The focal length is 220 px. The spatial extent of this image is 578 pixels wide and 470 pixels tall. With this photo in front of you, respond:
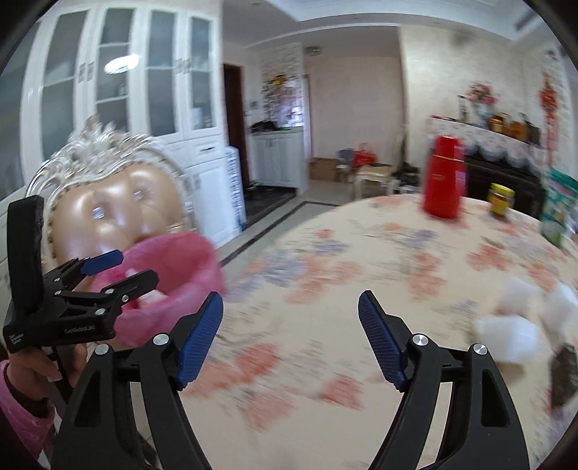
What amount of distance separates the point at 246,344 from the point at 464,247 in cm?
47.9

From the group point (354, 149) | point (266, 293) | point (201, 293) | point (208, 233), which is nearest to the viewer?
point (201, 293)

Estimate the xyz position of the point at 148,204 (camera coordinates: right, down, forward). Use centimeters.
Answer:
(-34.6, -8.4, 45.9)

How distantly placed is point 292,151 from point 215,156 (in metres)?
1.554

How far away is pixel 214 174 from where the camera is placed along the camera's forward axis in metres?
1.766

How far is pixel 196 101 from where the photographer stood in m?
1.384

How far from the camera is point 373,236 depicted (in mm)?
459

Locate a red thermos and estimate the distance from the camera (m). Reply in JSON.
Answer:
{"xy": [444, 177], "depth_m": 0.495}

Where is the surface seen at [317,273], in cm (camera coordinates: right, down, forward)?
(4.3, 5.6, 35.9)

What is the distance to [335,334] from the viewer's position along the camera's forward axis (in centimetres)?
24.7

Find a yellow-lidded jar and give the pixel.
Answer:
(501,201)

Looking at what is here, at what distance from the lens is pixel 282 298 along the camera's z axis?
1.022 feet

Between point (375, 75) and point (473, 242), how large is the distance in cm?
391.7

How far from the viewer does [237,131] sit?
2.995 meters

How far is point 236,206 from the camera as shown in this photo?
2.188 metres

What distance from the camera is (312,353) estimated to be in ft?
0.738

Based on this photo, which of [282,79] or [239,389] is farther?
[282,79]

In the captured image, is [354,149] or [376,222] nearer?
[376,222]

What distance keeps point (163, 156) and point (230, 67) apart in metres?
2.965
